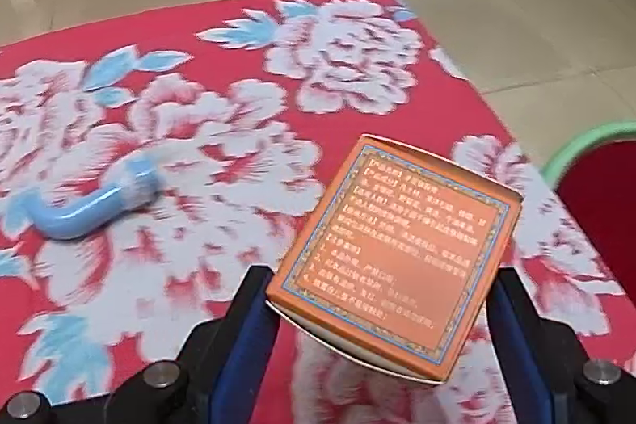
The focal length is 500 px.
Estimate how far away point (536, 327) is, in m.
0.092
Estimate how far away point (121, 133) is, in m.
0.254
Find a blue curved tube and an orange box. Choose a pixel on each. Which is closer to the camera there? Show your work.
Blue curved tube: at (136, 186), depth ~ 21.2 cm
Orange box: at (387, 274), depth ~ 10.5 cm
Comparison: 10.5 < 21.2
Closer: orange box
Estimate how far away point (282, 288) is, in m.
0.104
